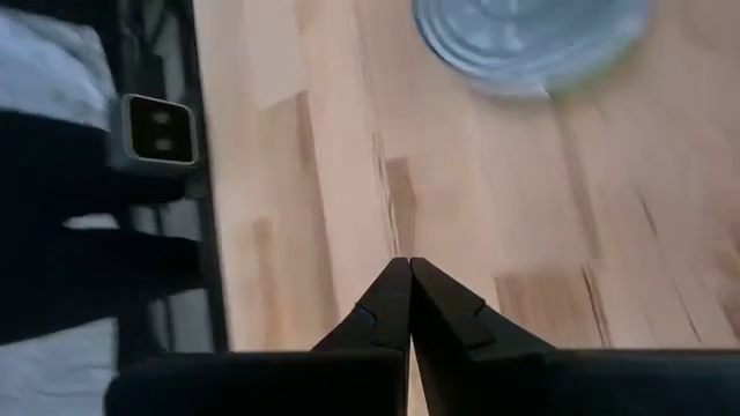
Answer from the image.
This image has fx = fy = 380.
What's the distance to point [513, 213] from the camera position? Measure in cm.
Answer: 16.2 cm.
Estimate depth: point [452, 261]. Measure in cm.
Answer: 17.5 cm.
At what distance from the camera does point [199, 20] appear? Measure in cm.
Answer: 27.6 cm.
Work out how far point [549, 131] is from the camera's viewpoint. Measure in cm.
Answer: 15.5 cm.
